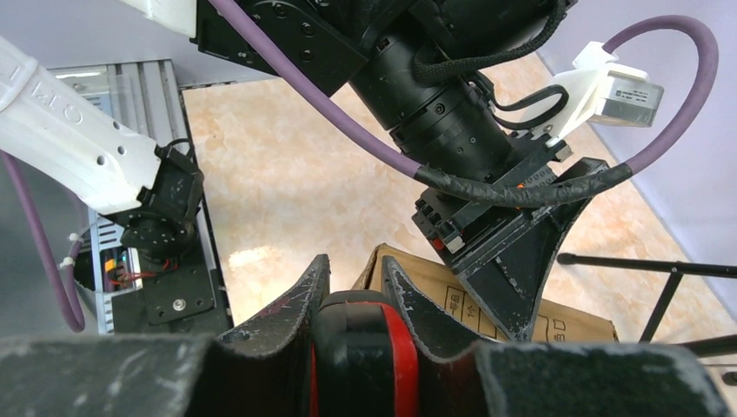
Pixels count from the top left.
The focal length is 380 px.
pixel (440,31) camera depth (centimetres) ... 18
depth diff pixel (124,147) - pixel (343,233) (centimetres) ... -21
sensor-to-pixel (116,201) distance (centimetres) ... 32
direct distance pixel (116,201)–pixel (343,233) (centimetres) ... 27
